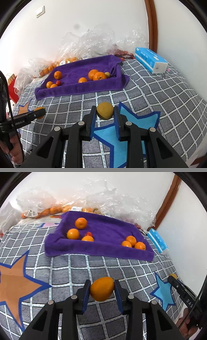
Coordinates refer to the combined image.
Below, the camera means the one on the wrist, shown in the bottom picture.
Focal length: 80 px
What depth does the camera see the grey checked bedspread seen at x=72, y=270 at? [inches] Round it. Number only. Answer: 6
Say which is more distant from the camera: the spot at pixel x=51, y=302 or the purple towel tray seen at x=98, y=252. Answer: purple towel tray seen at x=98, y=252
What's the depth of the spot at pixel x=94, y=242 in this frame? [inches] Round it. Number only. Answer: 7
I want to know how far the spot at pixel x=109, y=307 is from the camera. [inches] Round it. Number only. Answer: 5
If I'm looking through this camera, how far away is the spot at pixel x=91, y=324? [inches] Round it. Number only. Answer: 4
